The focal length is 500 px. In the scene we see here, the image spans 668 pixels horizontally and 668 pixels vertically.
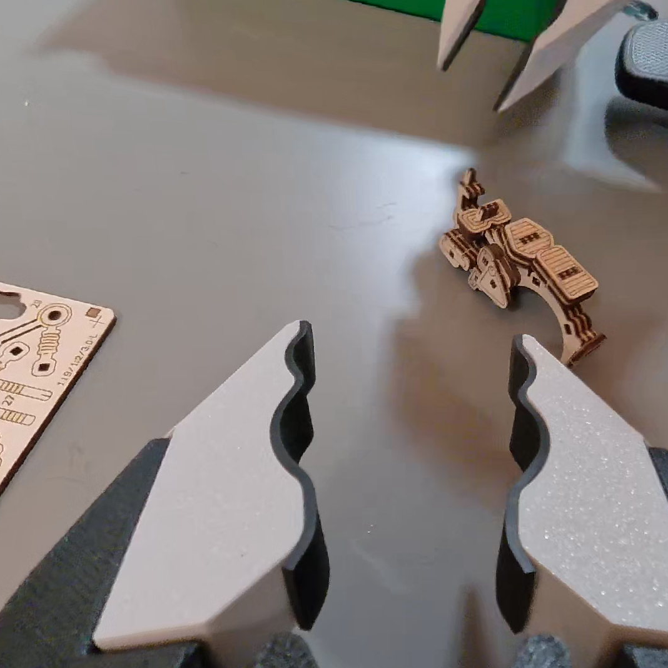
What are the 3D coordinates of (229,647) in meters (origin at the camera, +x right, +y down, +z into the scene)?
(-0.012, 0.039, 0.063)

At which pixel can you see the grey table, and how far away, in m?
(211, 169), 0.267 m

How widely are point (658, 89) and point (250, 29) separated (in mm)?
246

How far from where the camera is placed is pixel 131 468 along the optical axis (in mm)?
92

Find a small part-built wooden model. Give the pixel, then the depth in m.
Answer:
[526, 264], 0.186 m

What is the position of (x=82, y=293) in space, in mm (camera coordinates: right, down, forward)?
(-95, -14, 222)

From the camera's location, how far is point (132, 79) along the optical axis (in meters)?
0.308

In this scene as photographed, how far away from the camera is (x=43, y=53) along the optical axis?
0.318 meters

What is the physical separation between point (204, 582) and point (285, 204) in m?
0.207

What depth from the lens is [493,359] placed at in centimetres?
20.2

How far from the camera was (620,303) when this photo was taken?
21.9 cm

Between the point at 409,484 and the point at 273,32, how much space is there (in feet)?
0.981

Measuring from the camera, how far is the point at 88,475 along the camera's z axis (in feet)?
0.583

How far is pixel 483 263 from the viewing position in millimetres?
206

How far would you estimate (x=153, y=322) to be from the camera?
213mm
